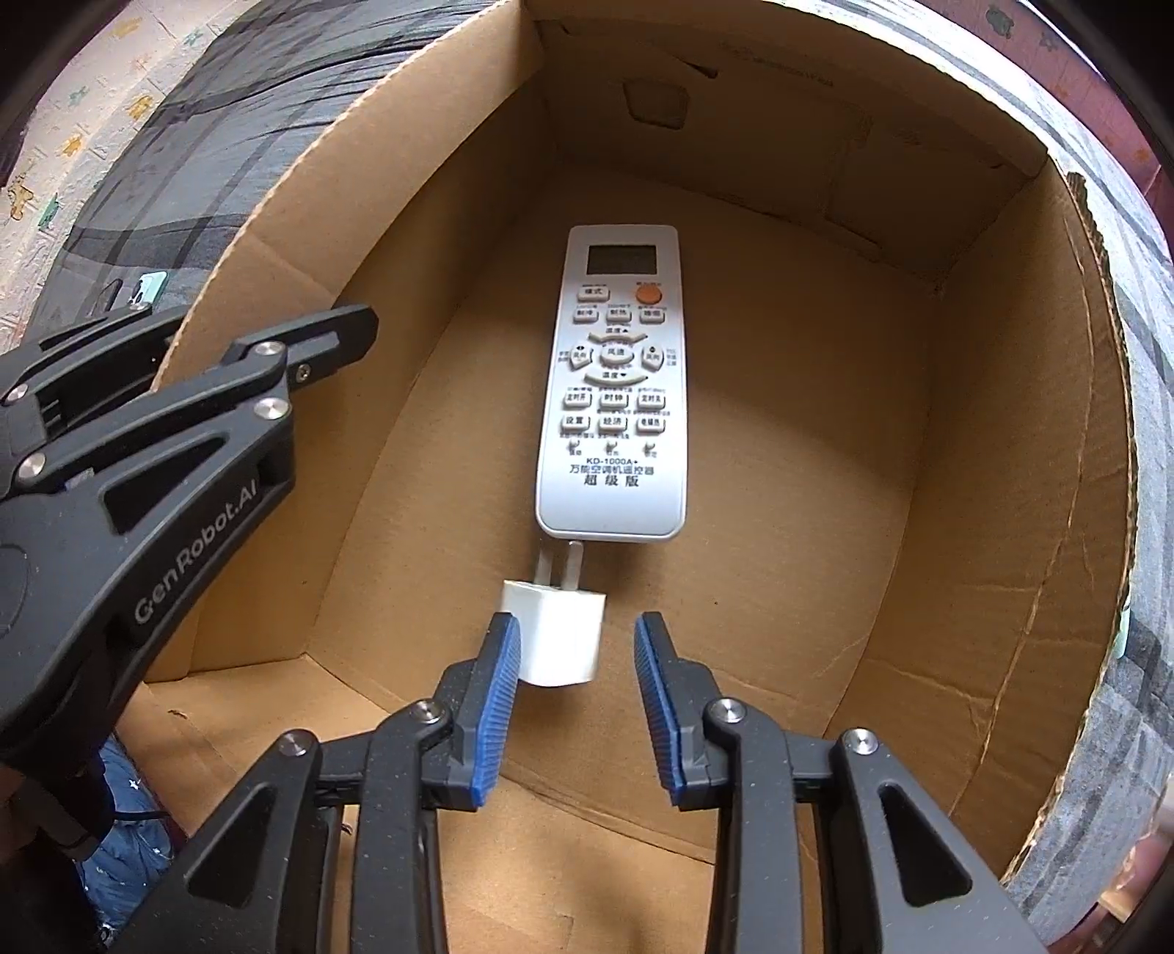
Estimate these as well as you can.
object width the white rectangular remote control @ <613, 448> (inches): 1.8
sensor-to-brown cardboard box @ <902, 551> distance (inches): 5.5
